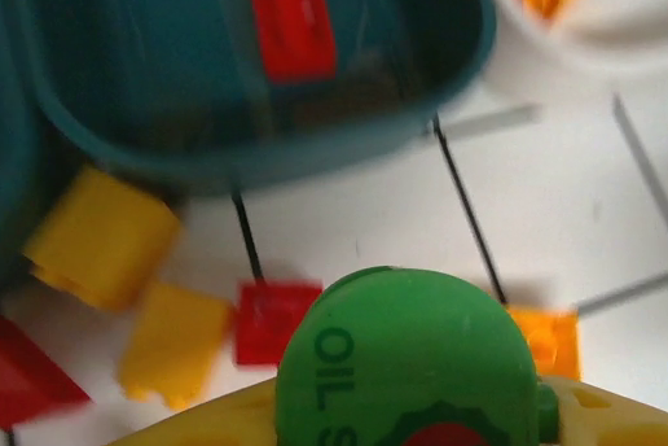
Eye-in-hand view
> Which horizontal direction does the red brick near column 288, row 3 take toward the green brick near column 404, row 372 in this image, right or left?
right
> Which vertical direction, in this photo, should the gripper move to put distance between itself and the green brick near column 404, row 372?
down
> Would a robot that picked up the green brick near column 404, row 372 and carried it to the red brick near column 288, row 3 need to move it farther from the camera or closer to the camera?
farther
> Within the camera frame, is the red brick near column 288, row 3 situated up or down from the green brick near column 404, row 372?
up
